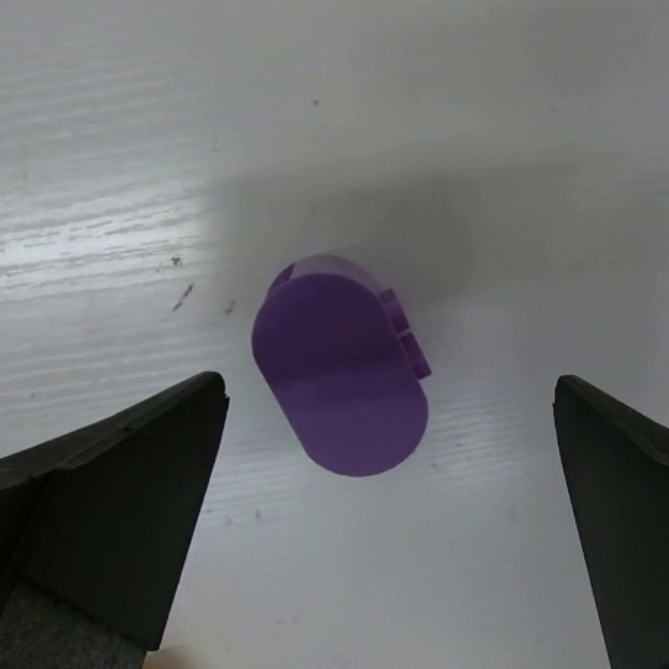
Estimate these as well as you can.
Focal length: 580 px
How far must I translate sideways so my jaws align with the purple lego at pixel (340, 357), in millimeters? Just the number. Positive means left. +13
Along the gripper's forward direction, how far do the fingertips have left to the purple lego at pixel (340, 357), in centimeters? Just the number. 0.9
